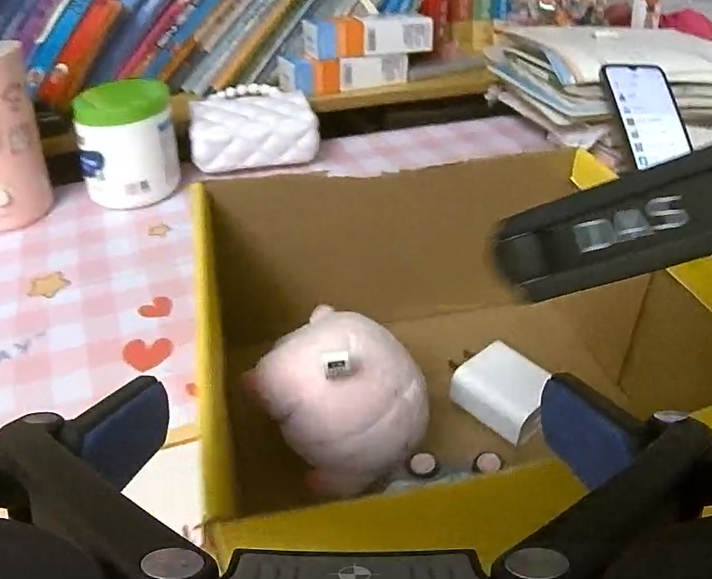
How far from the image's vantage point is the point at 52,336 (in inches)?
15.81

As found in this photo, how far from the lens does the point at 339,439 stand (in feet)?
0.90

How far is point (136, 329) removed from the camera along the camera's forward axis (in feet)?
1.35

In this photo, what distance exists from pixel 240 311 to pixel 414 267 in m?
0.11

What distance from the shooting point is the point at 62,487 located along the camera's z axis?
7.6cm

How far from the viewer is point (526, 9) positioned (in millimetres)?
737

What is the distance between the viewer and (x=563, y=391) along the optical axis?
0.419 ft

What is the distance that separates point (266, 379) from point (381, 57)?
516 millimetres

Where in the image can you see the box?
(222, 324)

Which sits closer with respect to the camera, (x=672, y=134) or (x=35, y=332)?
(x=35, y=332)

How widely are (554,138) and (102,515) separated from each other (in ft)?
2.27

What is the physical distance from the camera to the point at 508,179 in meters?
0.37

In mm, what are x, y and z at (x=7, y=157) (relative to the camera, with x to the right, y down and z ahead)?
(-310, -111, 483)

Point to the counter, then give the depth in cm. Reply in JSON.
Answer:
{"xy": [22, 307], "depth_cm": 42.7}

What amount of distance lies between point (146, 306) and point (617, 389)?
1.063 ft

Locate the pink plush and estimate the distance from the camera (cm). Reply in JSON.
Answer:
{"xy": [347, 395], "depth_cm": 27.2}

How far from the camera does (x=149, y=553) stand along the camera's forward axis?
0.06m

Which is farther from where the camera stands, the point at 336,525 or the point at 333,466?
the point at 333,466

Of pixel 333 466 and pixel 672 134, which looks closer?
pixel 333 466

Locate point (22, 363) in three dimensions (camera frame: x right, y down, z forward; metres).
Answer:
(-0.226, 0.054, 0.379)
